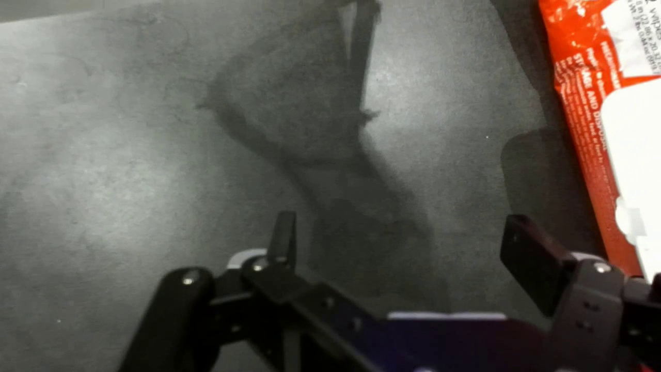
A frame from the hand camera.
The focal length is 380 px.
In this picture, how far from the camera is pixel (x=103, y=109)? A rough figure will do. Roughly 0.21 m.
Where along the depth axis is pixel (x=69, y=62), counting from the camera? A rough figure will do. Roughly 0.21 m.
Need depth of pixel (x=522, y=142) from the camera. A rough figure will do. Roughly 0.22 m.
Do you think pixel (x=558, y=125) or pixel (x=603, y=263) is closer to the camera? Pixel (x=603, y=263).
